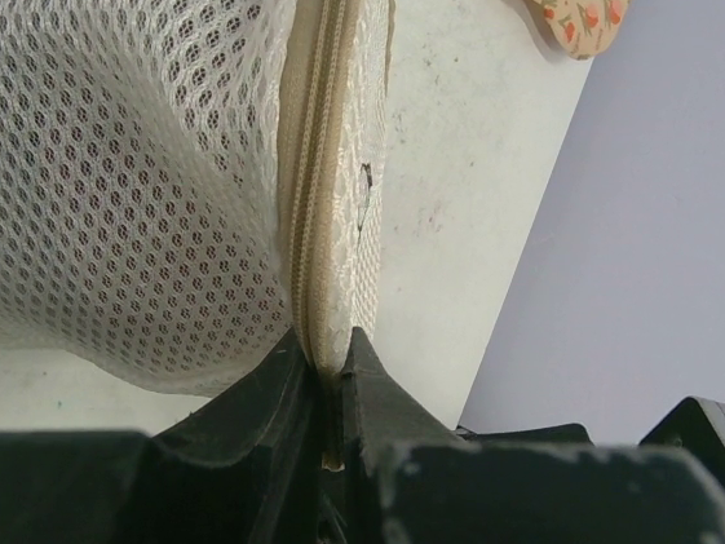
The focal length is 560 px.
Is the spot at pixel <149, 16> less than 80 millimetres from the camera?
No
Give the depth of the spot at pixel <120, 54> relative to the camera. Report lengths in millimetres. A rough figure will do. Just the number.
128
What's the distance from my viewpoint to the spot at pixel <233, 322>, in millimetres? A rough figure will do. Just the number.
154
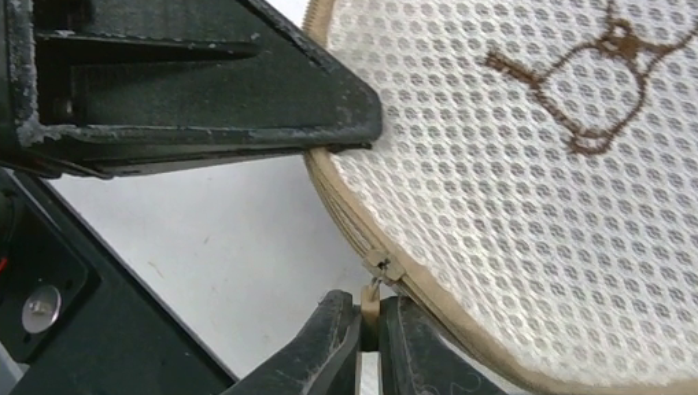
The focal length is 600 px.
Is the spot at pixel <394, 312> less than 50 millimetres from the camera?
No
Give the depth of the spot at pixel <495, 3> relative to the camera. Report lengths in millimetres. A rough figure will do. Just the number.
152
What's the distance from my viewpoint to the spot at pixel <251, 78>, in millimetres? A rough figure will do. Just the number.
149
